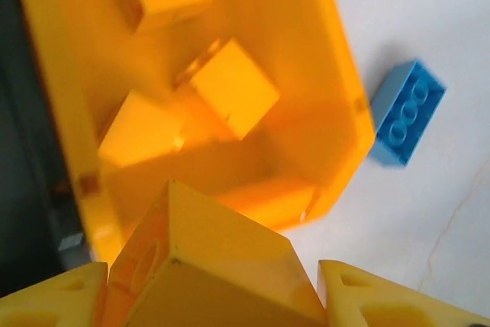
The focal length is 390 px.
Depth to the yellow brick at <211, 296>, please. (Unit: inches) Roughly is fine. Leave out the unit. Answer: 3
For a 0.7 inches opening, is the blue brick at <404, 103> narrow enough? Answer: Nope.
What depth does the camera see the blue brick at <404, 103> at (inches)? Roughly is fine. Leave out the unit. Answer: 10
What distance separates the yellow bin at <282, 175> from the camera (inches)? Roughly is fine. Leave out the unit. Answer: 9
